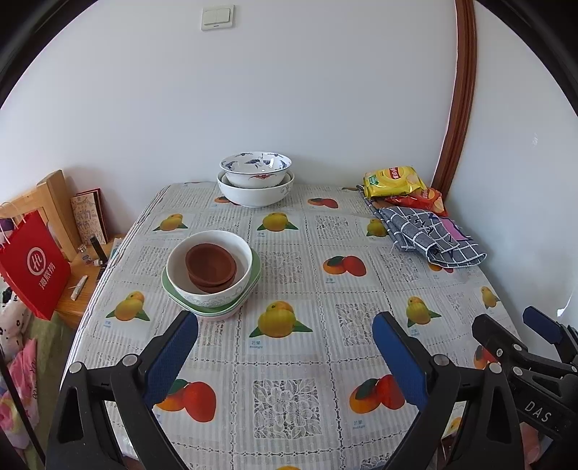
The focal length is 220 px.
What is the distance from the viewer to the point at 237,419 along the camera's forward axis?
7.88 inches

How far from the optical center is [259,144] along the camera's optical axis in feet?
1.953

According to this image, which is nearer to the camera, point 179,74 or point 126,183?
point 179,74

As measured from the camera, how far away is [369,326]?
30.9 centimetres

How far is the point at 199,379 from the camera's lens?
23.1 centimetres

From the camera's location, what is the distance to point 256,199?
1.604 ft

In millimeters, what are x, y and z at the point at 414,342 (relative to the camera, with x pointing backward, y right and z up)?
(-79, 56, -39)

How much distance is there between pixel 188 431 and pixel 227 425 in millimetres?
49

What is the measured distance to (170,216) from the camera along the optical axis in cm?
48.8

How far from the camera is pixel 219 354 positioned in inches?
10.29

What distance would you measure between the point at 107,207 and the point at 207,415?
32.19 inches

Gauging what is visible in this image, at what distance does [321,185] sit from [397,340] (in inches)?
25.19

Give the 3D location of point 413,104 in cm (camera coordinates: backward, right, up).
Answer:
(-51.9, 42.0, 48.4)

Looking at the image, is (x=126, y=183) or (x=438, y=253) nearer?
(x=438, y=253)

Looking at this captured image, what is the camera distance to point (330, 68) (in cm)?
46.0

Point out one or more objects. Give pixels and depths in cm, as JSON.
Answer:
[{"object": "table", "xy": [289, 362], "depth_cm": 26.3}, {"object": "white bowl", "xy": [217, 289], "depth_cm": 28.5}]

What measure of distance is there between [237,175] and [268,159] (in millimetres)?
159

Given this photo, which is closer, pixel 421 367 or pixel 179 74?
pixel 421 367
